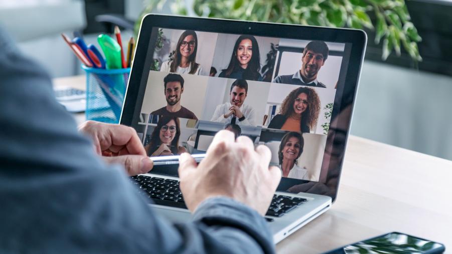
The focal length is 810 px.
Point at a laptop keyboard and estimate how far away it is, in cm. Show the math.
Pixel: (175, 196)
Endpoints: (132, 181), (306, 201)
Size in the image = √((306 - 132)² + (201 - 181)²) = 175 px
True size ≈ 24.3 cm
Depth = focal length × true size / size in the image = 810 × 24.3 / 175 = 112.5 cm
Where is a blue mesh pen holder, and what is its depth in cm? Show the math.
Pixel: (105, 93)
Endpoints: (102, 121), (108, 69)
Size in the image = √((108 - 102)² + (121 - 69)²) = 52 px
True size ≈ 8.9 cm
Depth = focal length × true size / size in the image = 810 × 8.9 / 52 = 138.6 cm
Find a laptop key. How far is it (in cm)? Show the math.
Pixel: (170, 203)
Endpoints: (152, 200), (186, 206)
Size in the image = √((186 - 152)² + (206 - 200)²) = 35 px
True size ≈ 4.6 cm
Depth = focal length × true size / size in the image = 810 × 4.6 / 35 = 106.5 cm
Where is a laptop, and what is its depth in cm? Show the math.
Pixel: (245, 102)
Endpoints: (128, 86), (349, 122)
Size in the image = √((349 - 128)² + (122 - 86)²) = 224 px
True size ≈ 32.7 cm
Depth = focal length × true size / size in the image = 810 × 32.7 / 224 = 118.2 cm
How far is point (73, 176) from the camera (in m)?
0.744
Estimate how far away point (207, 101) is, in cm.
120.2
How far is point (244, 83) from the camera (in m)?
1.190
